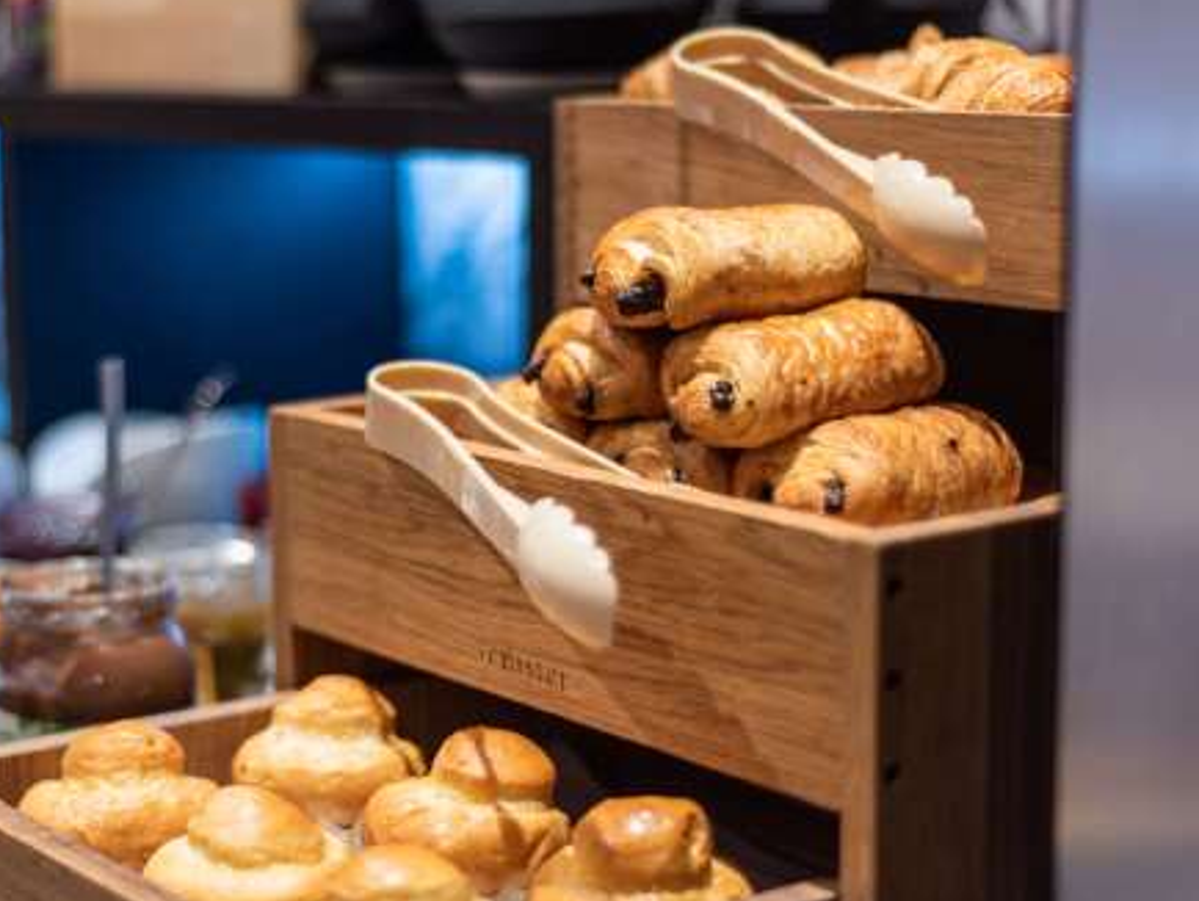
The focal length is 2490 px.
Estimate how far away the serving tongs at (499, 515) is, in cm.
104.4
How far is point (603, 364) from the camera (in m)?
1.11
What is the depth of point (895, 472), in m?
1.02
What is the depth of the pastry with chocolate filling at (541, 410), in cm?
117.4
